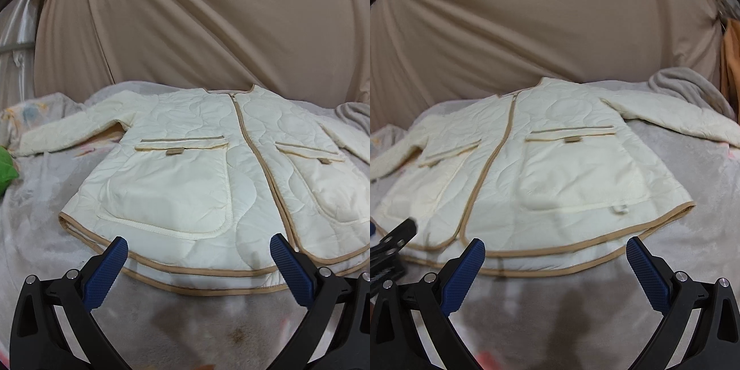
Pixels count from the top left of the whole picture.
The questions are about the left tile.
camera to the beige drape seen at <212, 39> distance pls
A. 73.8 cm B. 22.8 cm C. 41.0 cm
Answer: C.
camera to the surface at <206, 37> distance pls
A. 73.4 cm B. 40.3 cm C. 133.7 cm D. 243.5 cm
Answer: B.
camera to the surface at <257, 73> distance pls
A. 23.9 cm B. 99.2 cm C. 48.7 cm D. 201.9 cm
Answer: C.
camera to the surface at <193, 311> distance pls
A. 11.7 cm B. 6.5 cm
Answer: A.
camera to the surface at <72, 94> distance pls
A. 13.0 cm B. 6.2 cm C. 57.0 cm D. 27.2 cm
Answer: C.
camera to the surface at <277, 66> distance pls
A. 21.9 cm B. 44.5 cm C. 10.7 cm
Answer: B.
